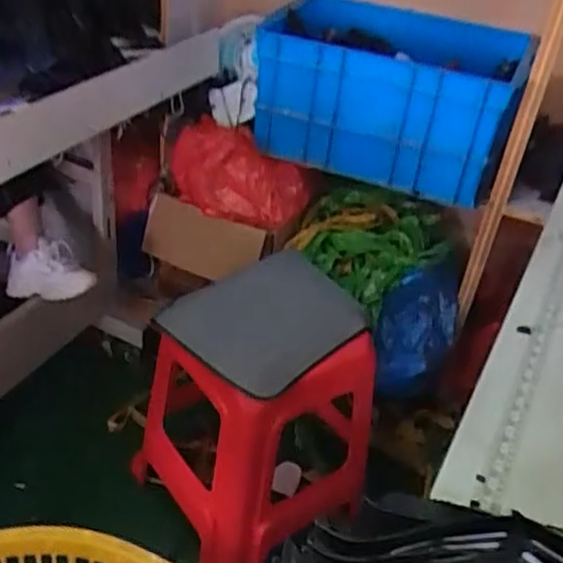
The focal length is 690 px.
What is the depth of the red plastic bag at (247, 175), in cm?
184.5
